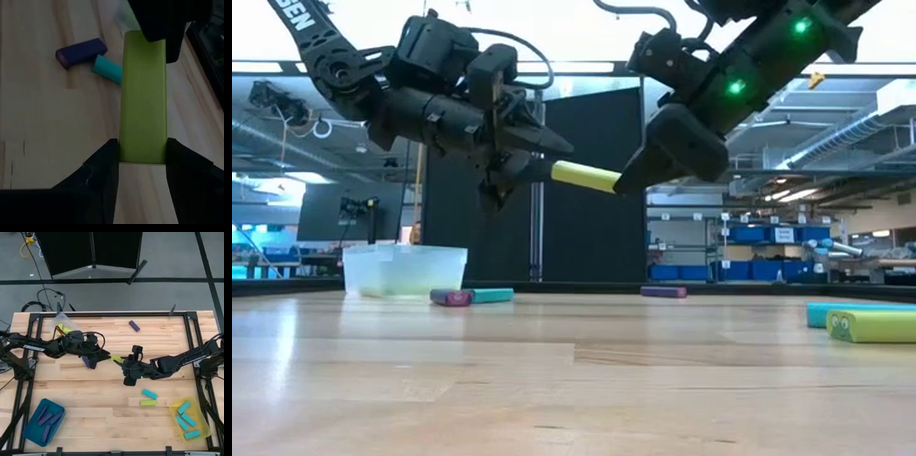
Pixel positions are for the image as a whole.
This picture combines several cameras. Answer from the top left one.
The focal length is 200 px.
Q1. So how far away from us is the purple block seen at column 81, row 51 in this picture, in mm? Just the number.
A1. 272

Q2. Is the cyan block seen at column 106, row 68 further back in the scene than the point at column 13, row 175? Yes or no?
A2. Yes

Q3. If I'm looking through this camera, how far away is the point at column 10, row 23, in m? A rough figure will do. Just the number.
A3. 0.26

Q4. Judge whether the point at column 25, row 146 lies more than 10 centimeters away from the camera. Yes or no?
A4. Yes

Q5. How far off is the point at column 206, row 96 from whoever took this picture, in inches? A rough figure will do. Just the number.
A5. 15

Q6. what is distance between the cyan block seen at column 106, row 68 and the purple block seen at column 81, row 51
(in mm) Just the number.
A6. 40

